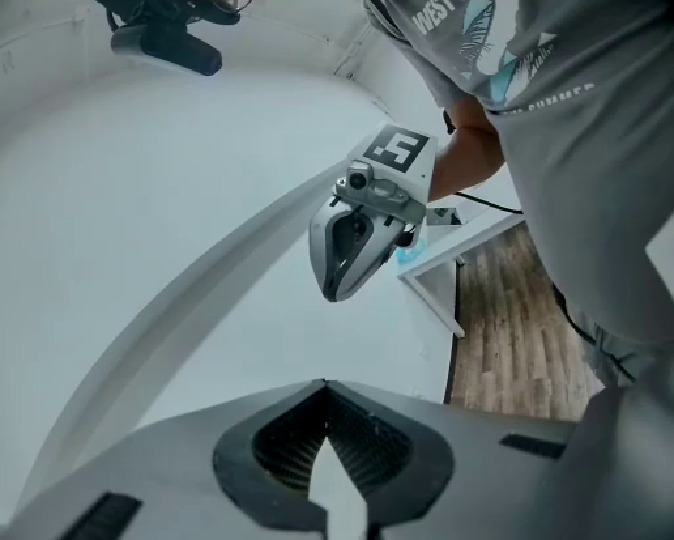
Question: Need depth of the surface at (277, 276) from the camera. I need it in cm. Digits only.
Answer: 54.3

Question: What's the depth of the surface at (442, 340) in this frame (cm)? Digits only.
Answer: 88.4

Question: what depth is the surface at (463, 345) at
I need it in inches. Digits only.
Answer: 36.5

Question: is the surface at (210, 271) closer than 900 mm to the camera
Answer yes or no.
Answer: yes

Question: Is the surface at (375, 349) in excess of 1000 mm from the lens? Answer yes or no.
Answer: no

